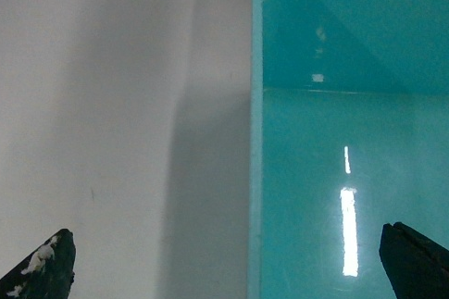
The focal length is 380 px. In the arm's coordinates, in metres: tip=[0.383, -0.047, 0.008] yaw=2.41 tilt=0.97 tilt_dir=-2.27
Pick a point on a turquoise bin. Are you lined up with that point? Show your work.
Turquoise bin: at (405, 150)
Spot straight below the gripper: (225, 282)
Gap right in the picture ~ 0.112 m
Gap up in the picture ~ 0.071 m
Picture right, in the arm's axes = (cos(yaw), sin(yaw)) = (cos(2.41), sin(2.41)) = (-0.744, 0.668)
Picture up, in the arm's axes = (-sin(yaw), cos(yaw)) = (-0.668, -0.744)
Move = gap right * picture right + gap up * picture up = 0.112 * (-0.744, 0.668) + 0.071 * (-0.668, -0.744) = (-0.131, 0.022) m
Target = tip + move = (0.383, -0.047) + (-0.131, 0.022) = (0.252, -0.025) m
Distance to move = sqrt((-0.131)**2 + 0.022**2) = 0.133 m
Lined up (within 0.02 m)? 0.133 >= 0.02, so no
